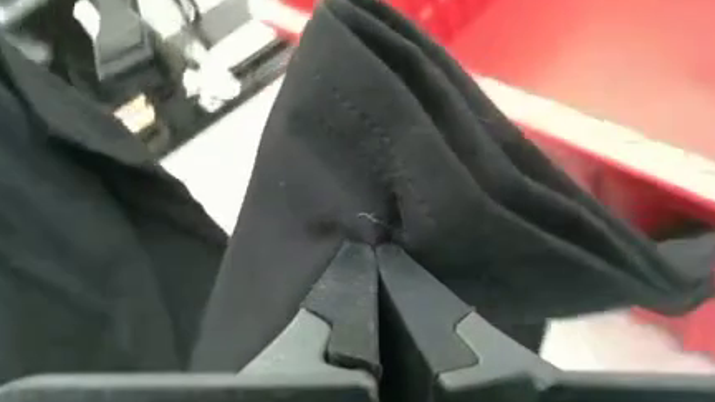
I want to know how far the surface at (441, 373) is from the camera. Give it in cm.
6.3 centimetres.
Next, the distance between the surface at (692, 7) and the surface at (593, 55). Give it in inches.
4.0 inches.
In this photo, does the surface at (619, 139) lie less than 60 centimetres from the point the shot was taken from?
Yes.
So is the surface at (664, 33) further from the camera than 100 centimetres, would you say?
No.
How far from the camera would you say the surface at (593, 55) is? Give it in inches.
20.8 inches.
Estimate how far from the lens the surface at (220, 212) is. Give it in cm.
58.7 centimetres.
